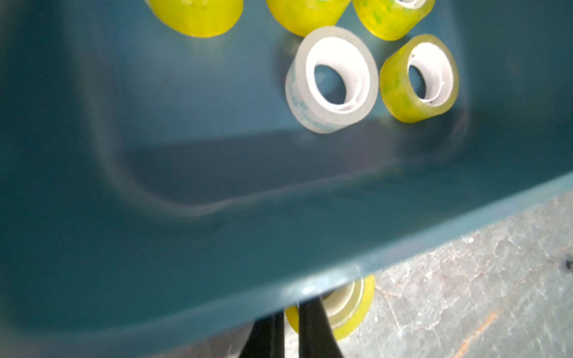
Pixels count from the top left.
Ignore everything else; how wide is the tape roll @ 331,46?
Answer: 51 mm.
